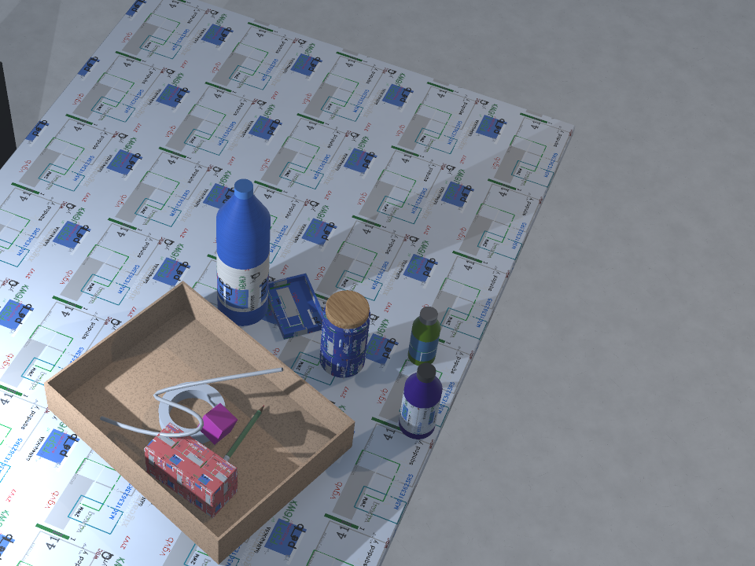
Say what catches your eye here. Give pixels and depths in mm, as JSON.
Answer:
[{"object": "box", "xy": [191, 470], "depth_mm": 2188}, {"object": "tray", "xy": [295, 306], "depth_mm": 2494}]

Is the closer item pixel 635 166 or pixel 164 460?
pixel 164 460

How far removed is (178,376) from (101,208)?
1.325ft

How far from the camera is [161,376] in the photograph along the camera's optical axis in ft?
7.805

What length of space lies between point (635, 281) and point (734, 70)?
941 mm

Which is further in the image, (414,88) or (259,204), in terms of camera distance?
(414,88)

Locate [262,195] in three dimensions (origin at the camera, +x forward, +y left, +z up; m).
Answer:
(2.654, 0.215, 0.163)

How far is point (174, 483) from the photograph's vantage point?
7.302 feet

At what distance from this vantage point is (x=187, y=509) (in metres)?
2.227

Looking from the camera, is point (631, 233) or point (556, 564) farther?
point (631, 233)

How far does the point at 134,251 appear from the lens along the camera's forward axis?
2.547 metres

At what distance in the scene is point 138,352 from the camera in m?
2.406

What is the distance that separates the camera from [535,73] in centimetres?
425.9

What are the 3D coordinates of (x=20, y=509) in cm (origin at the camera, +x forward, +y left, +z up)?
(220.8, 55.4, -35.1)

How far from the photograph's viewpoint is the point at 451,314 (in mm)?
2514

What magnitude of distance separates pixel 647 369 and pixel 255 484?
1602mm

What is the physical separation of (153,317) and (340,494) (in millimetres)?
446

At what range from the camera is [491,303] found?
2.536m
